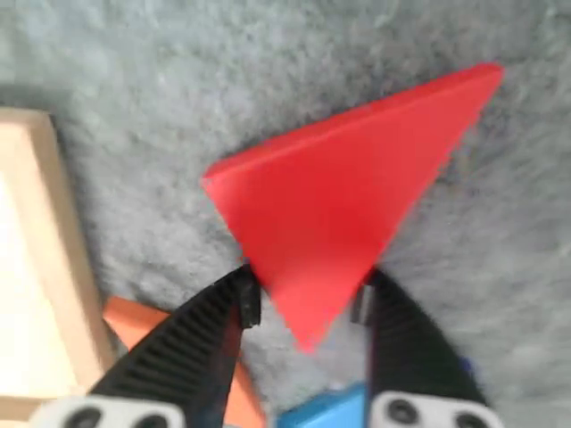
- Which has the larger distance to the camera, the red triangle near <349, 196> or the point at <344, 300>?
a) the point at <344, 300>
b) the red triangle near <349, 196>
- a
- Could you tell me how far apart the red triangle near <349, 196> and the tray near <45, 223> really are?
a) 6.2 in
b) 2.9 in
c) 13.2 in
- b
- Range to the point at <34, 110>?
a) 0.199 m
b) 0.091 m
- b
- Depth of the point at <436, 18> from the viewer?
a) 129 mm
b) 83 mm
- b
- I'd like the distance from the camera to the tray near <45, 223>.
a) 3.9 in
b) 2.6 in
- a
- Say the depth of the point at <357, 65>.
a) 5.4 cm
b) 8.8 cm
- b
